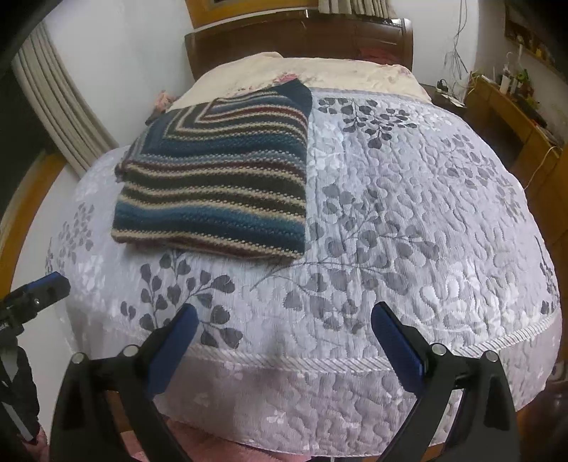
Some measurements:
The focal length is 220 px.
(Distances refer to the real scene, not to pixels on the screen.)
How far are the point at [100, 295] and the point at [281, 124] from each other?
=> 33.6 cm
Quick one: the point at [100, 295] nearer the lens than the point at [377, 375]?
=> No
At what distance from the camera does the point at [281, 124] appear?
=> 22.2 cm
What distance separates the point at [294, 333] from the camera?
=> 17.9 cm
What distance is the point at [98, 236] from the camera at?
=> 29.9 cm
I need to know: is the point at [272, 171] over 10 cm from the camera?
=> Yes
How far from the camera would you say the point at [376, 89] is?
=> 93.1 cm
